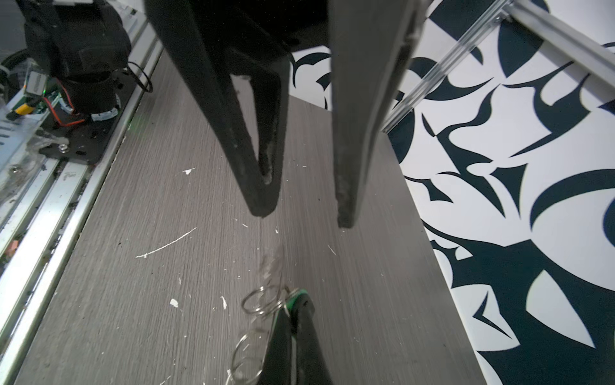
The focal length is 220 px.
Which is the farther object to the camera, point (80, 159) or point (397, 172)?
point (397, 172)

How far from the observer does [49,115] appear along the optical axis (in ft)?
0.977

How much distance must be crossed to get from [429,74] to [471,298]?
602 mm

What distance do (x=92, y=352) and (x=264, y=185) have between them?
0.278 m

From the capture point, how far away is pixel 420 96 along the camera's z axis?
71.0 centimetres

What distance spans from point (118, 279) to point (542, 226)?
0.725m

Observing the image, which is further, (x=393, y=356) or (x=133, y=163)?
(x=393, y=356)

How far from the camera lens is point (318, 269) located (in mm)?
383

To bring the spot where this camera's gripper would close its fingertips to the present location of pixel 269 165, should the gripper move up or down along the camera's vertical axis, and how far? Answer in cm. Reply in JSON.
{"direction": "up", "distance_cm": 6.3}

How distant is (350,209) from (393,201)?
580 mm

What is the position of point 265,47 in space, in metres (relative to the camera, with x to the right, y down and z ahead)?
(-0.012, -0.059, 0.093)

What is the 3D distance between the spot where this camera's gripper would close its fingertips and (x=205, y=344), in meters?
0.234

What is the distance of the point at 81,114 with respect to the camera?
1.032ft

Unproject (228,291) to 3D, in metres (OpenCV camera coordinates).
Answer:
(-0.092, 0.126, 0.303)

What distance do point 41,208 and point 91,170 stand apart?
0.068 m

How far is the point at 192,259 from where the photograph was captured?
0.991ft

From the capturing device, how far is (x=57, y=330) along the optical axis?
217mm

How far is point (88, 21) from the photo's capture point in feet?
0.778

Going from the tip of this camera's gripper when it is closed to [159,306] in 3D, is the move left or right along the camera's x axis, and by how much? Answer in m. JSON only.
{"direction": "left", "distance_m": 0.162}

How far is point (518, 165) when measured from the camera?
18.72 inches

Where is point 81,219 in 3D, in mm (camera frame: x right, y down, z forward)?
(-265, 29, 269)

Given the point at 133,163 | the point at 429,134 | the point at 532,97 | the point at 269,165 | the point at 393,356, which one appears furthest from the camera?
the point at 429,134

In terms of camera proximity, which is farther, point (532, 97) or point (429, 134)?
point (429, 134)

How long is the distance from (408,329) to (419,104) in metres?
0.639

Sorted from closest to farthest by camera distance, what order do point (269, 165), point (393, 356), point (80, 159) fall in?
point (269, 165), point (80, 159), point (393, 356)

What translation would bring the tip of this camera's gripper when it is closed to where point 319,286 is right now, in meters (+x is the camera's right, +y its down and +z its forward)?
(0.045, 0.097, 0.274)

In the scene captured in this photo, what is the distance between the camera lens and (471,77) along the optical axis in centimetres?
59.1
